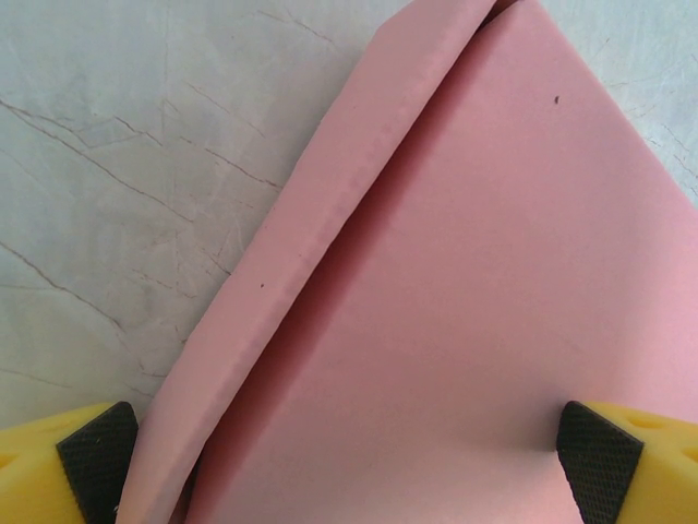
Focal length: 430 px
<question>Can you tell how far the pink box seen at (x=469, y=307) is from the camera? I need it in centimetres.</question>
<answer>7.9 centimetres.</answer>
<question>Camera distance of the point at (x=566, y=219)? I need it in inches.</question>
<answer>3.4 inches.</answer>
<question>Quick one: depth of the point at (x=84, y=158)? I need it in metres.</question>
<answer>0.082 metres.</answer>
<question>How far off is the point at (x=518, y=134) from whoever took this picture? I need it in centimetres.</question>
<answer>7.6 centimetres.</answer>
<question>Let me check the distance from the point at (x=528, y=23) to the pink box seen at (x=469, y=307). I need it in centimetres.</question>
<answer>5.0 centimetres.</answer>
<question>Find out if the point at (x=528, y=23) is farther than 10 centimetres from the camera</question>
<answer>No.</answer>
